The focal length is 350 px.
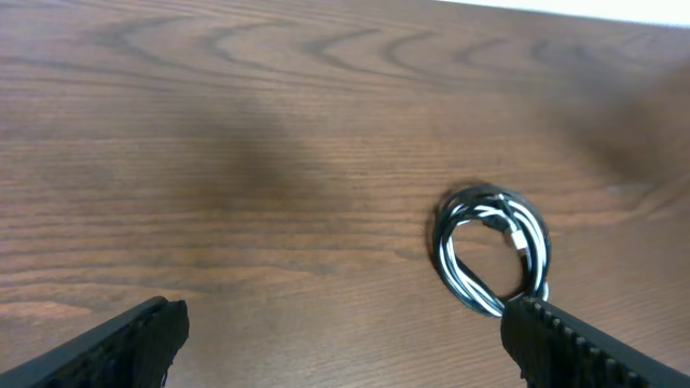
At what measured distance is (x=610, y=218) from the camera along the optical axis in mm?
417

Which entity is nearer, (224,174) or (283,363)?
(283,363)

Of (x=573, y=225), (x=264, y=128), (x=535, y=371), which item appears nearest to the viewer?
(x=535, y=371)

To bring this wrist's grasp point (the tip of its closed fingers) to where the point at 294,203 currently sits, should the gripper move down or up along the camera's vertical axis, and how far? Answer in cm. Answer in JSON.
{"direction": "up", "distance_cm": 2.6}

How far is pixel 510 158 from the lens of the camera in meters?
0.410

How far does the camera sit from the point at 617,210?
1.392 ft

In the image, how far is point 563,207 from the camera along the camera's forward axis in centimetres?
40.3

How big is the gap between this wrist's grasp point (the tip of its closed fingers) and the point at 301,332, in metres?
0.200

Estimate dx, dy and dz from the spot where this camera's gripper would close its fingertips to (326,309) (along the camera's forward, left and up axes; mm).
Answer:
(193, 17, -61)

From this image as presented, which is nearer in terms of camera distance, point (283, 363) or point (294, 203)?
point (283, 363)

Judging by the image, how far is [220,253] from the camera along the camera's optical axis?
0.283 metres

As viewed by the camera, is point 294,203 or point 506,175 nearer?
point 294,203

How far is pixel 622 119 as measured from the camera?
501mm

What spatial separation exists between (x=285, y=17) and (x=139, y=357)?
0.404 meters

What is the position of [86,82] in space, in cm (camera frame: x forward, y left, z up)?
(30.8, 23.2, 10.0)

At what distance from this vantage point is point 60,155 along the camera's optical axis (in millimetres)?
279

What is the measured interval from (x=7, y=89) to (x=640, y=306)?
643 millimetres

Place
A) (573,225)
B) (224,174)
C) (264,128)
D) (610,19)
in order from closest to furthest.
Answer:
(224,174)
(264,128)
(573,225)
(610,19)

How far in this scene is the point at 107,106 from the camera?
0.304 metres

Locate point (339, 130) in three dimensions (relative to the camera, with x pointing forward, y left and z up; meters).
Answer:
(0.359, 0.009, 0.065)

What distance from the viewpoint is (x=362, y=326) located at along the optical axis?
0.291 meters

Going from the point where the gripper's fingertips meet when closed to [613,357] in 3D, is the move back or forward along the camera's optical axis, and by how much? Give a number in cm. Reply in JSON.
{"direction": "back", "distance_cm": 3.3}

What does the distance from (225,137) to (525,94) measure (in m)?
0.384

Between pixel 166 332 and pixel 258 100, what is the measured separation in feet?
0.976

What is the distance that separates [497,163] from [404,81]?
143 millimetres

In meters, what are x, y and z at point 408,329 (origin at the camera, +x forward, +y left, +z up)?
(0.300, -0.052, -0.116)

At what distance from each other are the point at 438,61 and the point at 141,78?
0.332 m
